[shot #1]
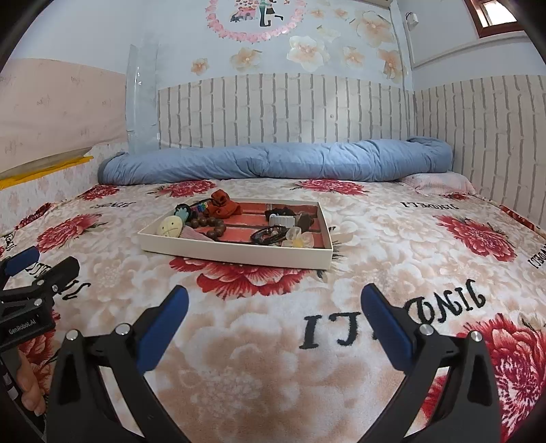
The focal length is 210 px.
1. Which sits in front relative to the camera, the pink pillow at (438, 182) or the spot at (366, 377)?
the spot at (366, 377)
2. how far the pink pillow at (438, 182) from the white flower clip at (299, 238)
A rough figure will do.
86 cm
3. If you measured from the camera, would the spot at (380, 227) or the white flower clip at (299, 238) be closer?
the white flower clip at (299, 238)
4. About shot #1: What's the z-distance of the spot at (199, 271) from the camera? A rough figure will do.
29 cm
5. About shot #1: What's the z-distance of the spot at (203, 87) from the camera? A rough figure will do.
113 cm
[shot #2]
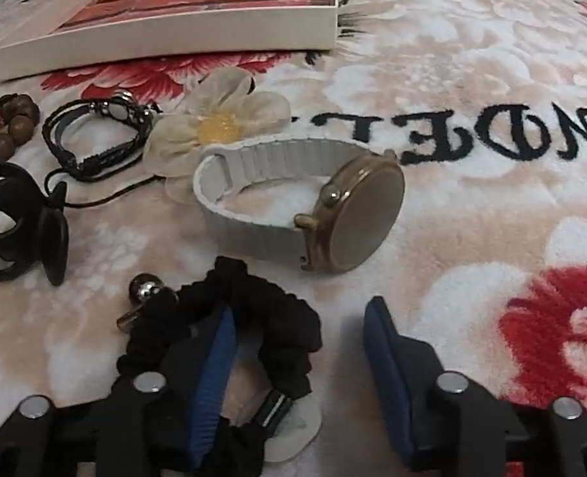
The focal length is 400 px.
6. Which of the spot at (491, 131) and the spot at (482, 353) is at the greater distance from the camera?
the spot at (491, 131)
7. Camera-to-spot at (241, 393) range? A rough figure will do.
11 cm
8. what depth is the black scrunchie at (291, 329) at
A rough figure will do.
11 cm
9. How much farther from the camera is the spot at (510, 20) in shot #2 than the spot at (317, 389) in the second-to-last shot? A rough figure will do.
18 cm
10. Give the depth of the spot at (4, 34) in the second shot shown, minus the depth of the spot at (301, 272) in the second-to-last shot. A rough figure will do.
12 cm
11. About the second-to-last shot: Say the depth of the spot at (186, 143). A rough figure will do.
128 cm
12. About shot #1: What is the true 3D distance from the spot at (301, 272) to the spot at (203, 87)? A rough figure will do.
138 cm
